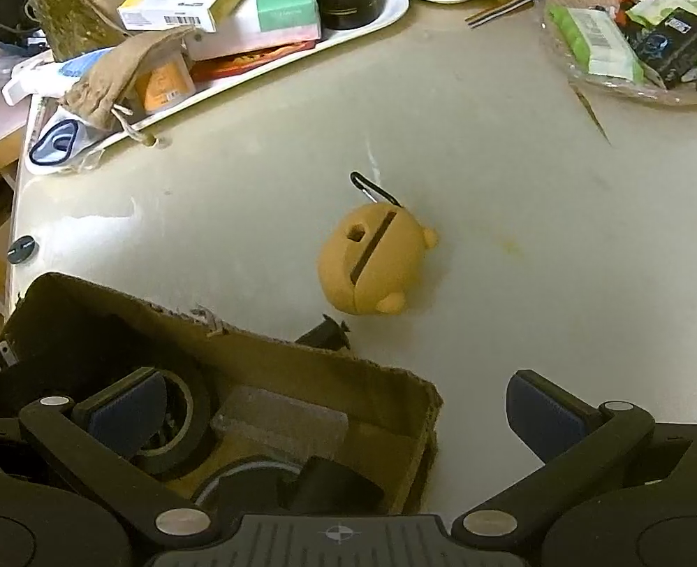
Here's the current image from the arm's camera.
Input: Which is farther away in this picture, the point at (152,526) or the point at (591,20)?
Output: the point at (591,20)
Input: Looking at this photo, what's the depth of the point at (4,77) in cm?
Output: 63.9 cm
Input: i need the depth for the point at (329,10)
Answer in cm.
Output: 47.8 cm
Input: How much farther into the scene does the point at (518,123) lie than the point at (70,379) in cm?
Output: 13.8 cm
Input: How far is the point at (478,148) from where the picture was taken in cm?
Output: 37.3 cm
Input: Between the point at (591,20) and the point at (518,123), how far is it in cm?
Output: 14.0 cm
